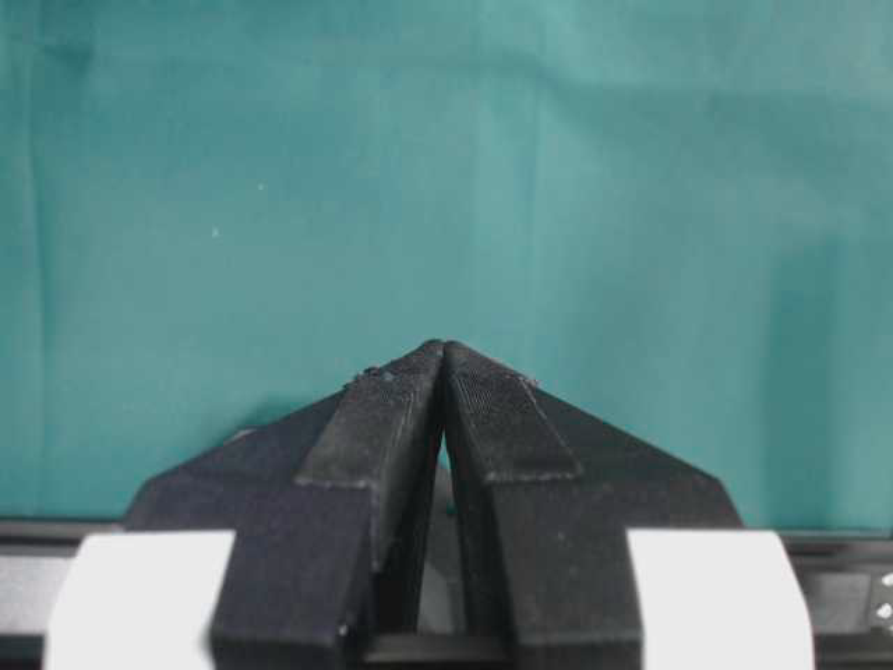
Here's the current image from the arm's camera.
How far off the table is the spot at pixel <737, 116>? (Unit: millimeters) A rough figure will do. 0
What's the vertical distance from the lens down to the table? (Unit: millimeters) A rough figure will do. 457
